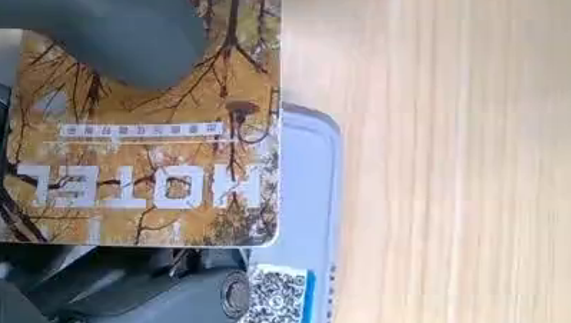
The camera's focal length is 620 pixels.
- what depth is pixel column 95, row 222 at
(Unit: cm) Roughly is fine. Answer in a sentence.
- Measured from the camera, pixel column 95, row 222 is 11 centimeters away.
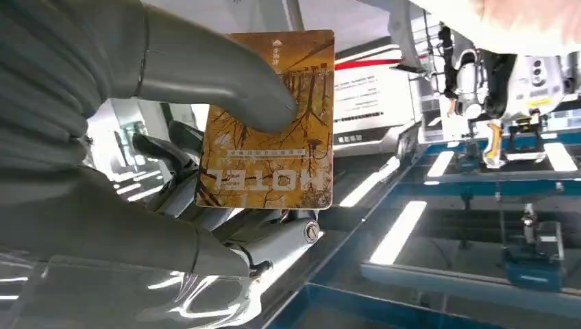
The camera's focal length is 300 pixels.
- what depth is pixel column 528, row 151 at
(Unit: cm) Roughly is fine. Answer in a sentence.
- Measured from the camera, pixel column 528, row 151 is 165 centimeters away.
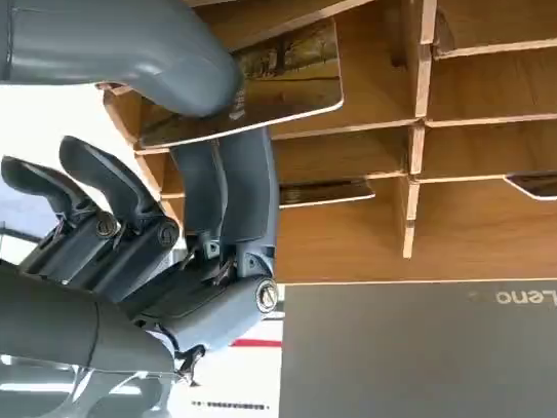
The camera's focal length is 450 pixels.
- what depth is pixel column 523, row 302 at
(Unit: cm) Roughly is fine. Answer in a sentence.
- Measured from the camera, pixel column 523, row 302 is 36 centimeters away.
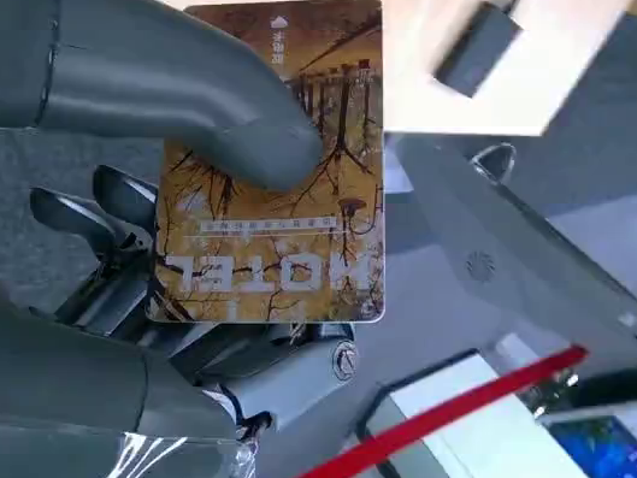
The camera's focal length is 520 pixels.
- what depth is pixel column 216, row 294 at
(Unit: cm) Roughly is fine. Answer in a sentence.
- Measured from the camera, pixel column 216, row 294 is 12 centimeters away.
